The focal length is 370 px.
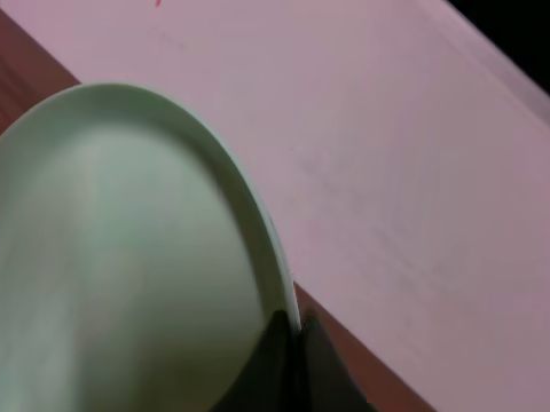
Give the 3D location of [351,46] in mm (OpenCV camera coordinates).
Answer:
(84, -175, 402)

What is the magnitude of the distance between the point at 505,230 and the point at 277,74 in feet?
1.04

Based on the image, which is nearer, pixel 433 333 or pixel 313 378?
pixel 313 378

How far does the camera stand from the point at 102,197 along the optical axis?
0.15 m

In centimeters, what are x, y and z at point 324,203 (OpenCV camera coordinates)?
(6.4, -0.4, 47.0)

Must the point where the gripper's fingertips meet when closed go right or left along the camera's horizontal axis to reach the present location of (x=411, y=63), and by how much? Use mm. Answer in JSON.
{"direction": "right", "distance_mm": 142}

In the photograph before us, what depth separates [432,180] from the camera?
419mm

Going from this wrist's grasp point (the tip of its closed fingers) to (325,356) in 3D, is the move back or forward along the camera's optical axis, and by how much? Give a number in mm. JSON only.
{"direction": "back", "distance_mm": 26}

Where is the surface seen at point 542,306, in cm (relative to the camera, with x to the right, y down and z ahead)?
(31.6, 11.9, 42.3)

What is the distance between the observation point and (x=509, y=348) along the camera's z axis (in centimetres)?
45.3

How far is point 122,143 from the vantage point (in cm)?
15.1

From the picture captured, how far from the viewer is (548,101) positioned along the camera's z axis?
360mm

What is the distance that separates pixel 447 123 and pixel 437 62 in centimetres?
6.5

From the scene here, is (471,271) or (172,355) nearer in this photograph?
(172,355)

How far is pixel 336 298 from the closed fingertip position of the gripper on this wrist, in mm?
435

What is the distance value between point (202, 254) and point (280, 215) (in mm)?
367

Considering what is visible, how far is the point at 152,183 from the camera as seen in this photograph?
144 millimetres

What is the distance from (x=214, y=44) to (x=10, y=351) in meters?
0.39

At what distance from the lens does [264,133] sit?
46.7 cm

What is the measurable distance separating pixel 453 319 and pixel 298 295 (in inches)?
7.96

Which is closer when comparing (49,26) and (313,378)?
(313,378)

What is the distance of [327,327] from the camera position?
502 millimetres

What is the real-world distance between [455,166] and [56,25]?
0.55 meters

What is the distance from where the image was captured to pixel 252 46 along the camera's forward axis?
437mm

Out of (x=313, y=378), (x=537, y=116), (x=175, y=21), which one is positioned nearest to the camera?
(x=313, y=378)

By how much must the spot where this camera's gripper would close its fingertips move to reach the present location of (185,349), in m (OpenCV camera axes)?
(-0.035, 0.016, 0.036)

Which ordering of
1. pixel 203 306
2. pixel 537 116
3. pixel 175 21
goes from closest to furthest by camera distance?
pixel 203 306 → pixel 537 116 → pixel 175 21
